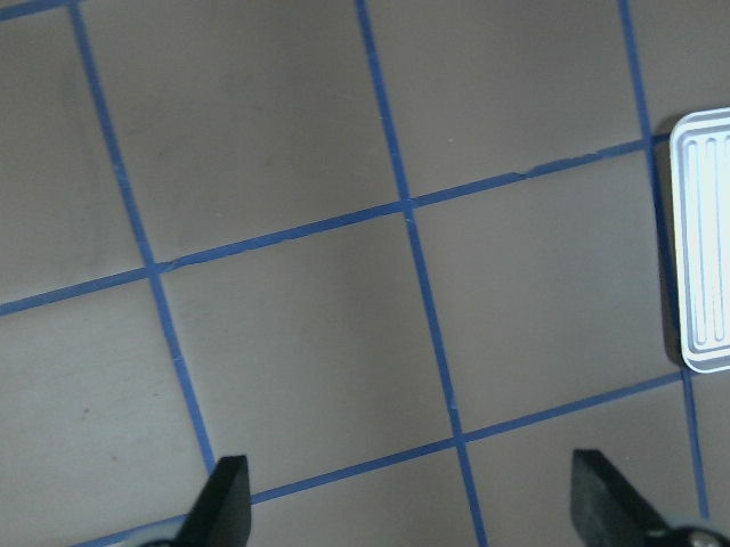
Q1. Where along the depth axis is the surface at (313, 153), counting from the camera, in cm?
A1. The depth is 48 centimeters.

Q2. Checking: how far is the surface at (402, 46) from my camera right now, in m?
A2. Looks like 0.47 meters.

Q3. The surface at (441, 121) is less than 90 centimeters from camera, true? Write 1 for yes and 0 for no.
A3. 1

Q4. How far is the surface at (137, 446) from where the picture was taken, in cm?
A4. That's 50 centimeters.

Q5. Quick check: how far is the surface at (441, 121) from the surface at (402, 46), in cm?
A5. Looks like 7 centimeters.

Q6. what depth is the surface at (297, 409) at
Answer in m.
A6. The surface at (297, 409) sits about 0.51 meters away.

